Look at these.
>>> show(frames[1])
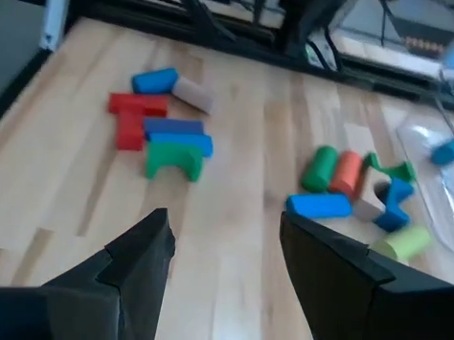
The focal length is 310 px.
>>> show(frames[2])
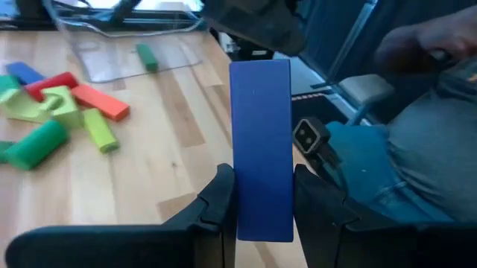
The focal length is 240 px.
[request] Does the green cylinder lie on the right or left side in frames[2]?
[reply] Left.
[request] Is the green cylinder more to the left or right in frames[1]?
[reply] Right.
